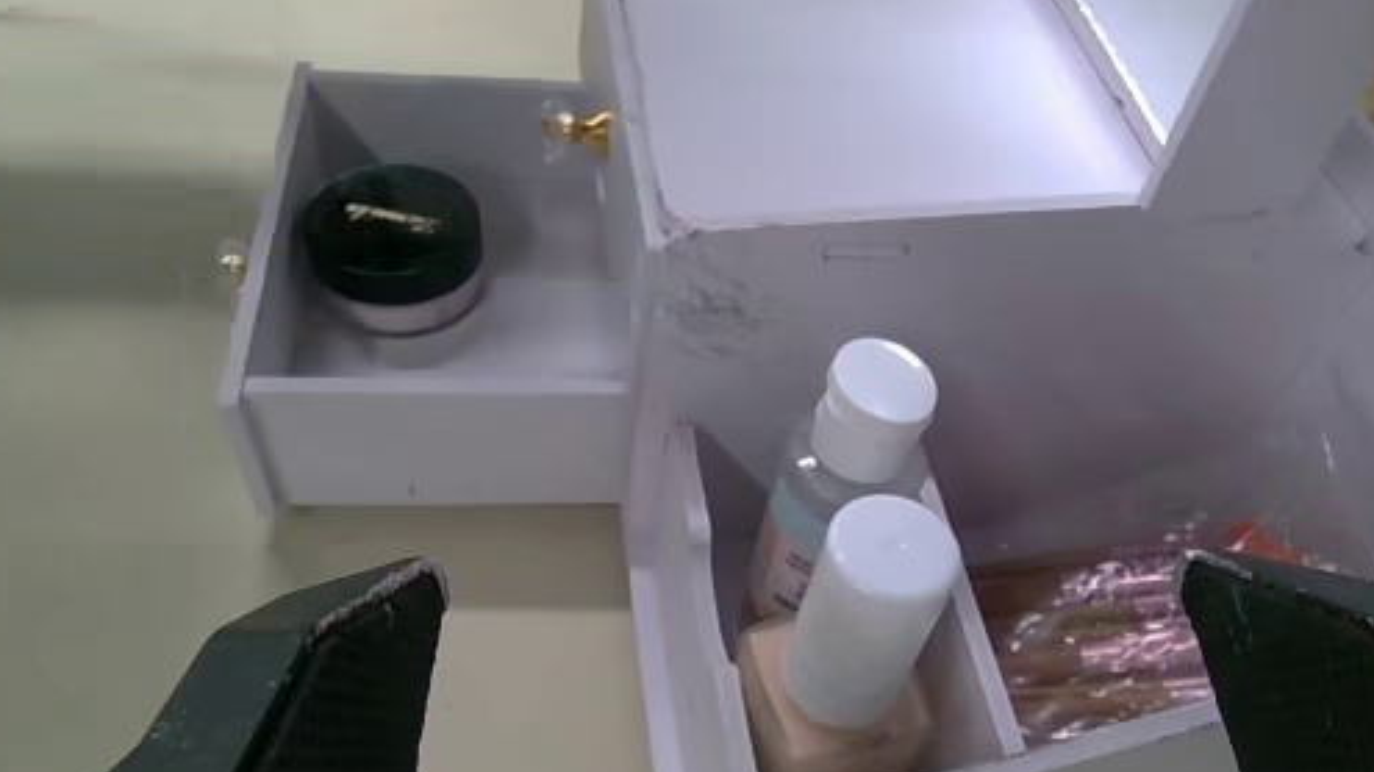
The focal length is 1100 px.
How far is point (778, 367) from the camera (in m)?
0.262
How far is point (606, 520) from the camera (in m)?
0.315
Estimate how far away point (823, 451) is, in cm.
22.7
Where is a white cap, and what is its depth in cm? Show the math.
Position in the image: (889, 567)
Opposite edges: (812, 585), (921, 640)
Apparent size = √((921 - 812)² + (640 - 585)²) = 122 px
Physical size ≈ 2.1 cm
Distance = focal length · physical size / apparent size = 1100 · 2.1 / 122 = 18.9 cm
